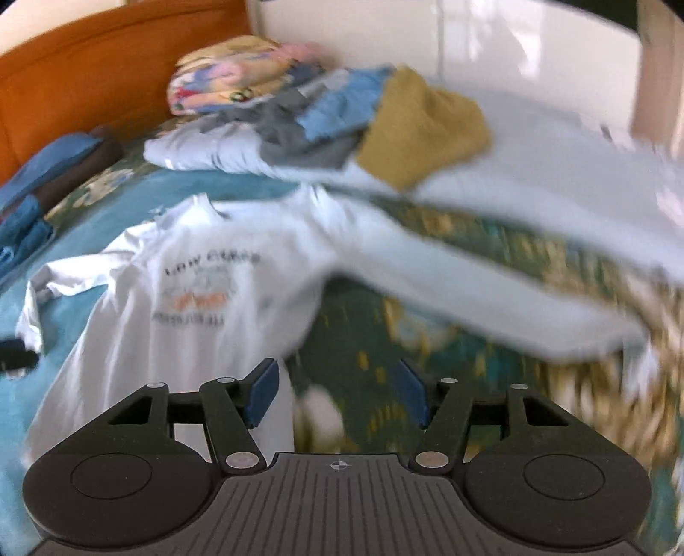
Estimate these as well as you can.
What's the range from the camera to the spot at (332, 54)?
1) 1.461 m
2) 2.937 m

1

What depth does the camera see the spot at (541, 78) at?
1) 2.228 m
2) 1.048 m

2

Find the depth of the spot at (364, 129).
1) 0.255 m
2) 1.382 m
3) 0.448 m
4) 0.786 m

3

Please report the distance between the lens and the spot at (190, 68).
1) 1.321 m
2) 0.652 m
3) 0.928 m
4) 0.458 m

3

